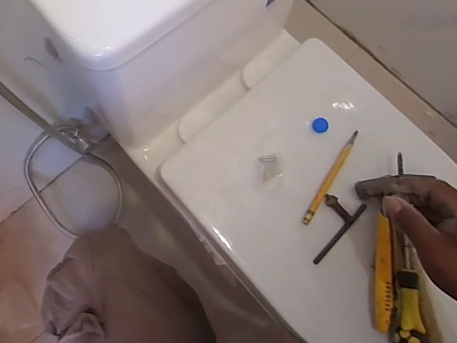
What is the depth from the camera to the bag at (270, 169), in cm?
50.2
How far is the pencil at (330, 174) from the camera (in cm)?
50.6
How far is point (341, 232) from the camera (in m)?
0.485
